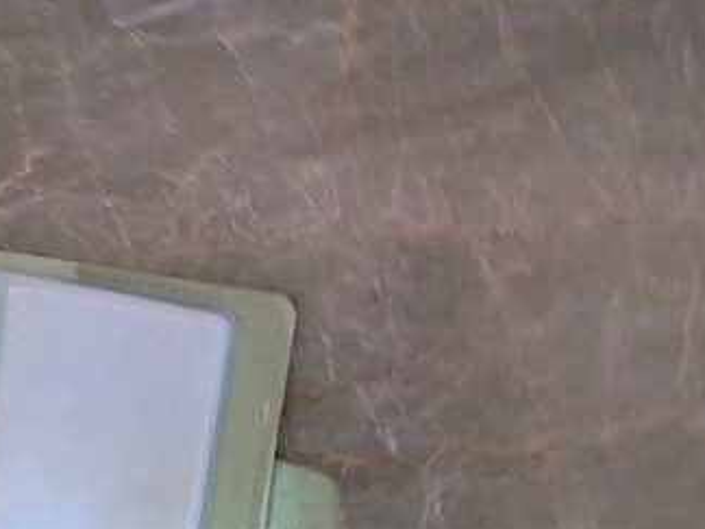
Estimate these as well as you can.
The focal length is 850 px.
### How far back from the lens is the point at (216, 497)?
0.212 m

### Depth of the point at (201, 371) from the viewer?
0.206 m

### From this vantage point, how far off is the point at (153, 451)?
0.206 m

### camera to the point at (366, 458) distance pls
0.213 m

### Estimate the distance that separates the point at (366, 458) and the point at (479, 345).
0.040 m

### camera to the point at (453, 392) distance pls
0.213 m

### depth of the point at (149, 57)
0.218 m

